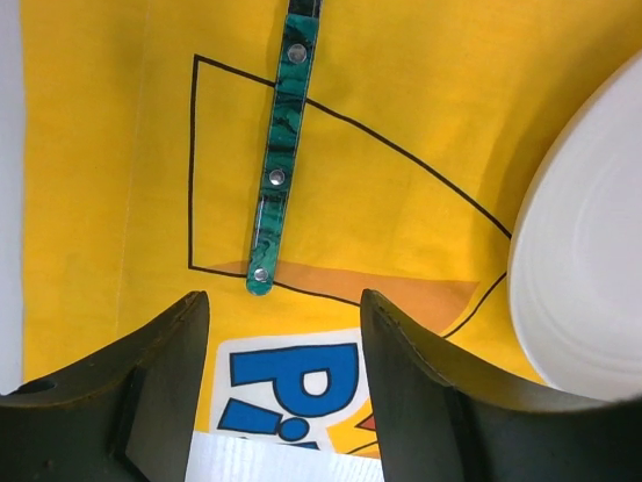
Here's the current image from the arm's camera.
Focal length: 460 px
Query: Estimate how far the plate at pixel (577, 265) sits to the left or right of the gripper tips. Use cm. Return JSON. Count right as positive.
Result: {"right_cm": 13.4}
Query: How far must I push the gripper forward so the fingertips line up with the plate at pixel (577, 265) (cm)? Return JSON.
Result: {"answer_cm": 4.4}
